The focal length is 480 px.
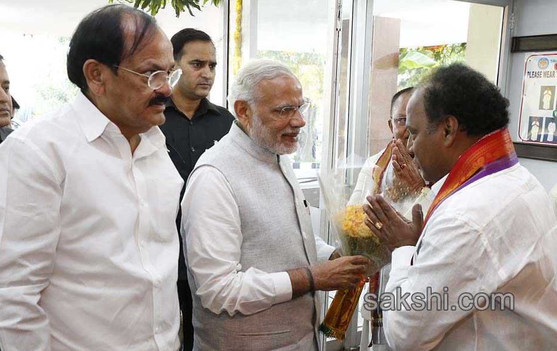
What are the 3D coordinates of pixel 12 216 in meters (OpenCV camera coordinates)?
(-0.62, 0.10, 1.12)

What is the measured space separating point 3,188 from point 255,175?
809mm

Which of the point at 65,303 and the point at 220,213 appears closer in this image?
the point at 65,303

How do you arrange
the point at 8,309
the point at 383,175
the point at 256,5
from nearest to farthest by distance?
the point at 8,309 < the point at 383,175 < the point at 256,5

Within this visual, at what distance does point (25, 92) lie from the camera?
271cm

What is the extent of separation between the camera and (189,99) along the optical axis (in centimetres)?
251

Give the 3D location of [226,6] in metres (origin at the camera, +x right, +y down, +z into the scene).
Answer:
(-0.35, -1.15, 3.26)

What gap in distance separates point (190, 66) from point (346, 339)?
89.9 inches

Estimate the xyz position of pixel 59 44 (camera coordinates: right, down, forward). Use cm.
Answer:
(-125, -75, 274)

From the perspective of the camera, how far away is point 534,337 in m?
1.29

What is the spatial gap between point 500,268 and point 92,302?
1.05m

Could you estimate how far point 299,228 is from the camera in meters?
1.75

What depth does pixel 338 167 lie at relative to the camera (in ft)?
6.49

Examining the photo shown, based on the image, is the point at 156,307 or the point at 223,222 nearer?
the point at 156,307

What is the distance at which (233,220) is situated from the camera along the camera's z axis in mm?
1579

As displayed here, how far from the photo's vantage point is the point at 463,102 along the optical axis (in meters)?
1.34

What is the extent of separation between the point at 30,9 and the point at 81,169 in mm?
1934

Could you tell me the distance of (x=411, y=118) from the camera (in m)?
1.44

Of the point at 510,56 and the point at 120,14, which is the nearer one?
the point at 120,14

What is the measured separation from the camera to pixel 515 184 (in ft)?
4.24

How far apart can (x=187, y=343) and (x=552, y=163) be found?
316 cm

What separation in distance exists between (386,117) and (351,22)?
70 centimetres

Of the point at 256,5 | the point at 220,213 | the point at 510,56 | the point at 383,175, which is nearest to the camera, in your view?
the point at 220,213
